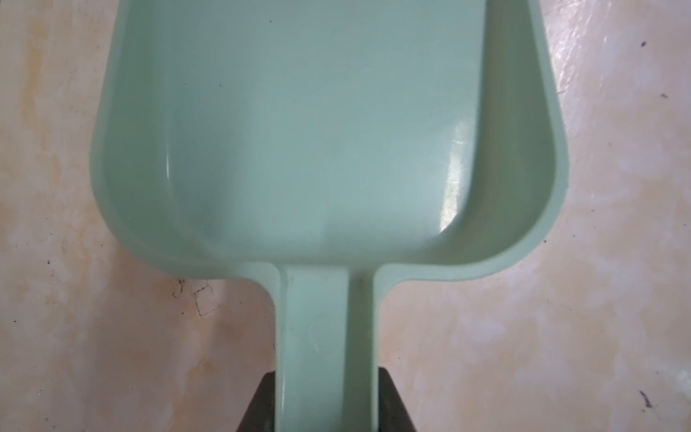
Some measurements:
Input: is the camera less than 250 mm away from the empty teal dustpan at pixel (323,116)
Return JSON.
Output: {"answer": true}
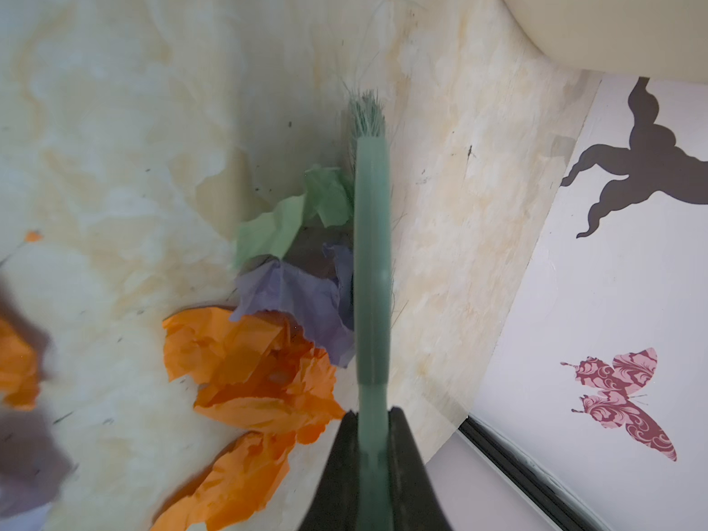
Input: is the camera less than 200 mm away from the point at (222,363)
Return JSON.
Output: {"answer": true}
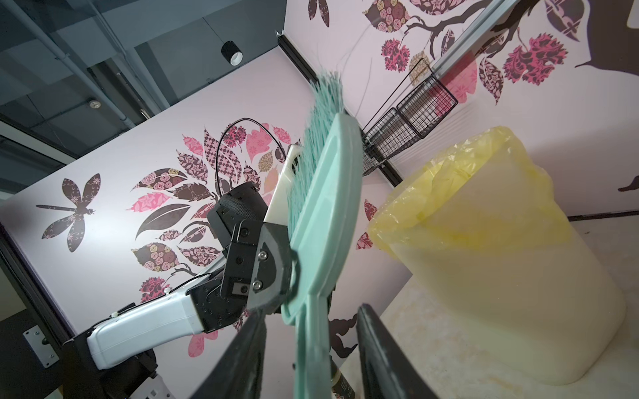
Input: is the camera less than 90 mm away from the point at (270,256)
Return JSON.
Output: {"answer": false}
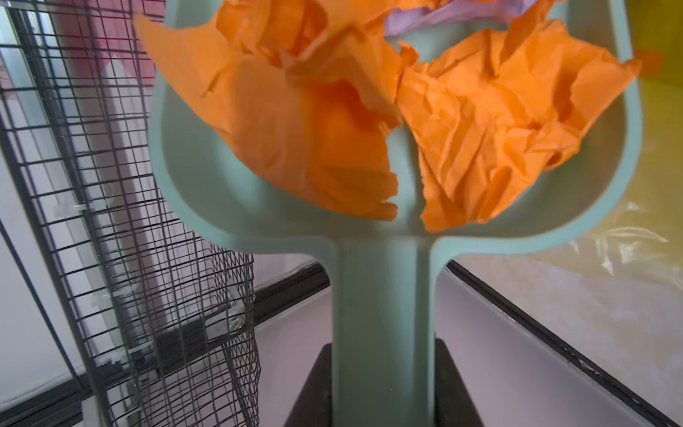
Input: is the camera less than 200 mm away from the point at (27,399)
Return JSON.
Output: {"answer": false}
